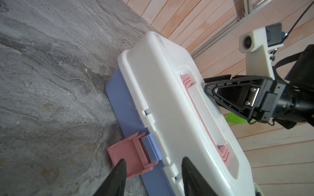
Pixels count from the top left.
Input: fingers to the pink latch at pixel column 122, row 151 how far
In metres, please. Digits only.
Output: 0.066
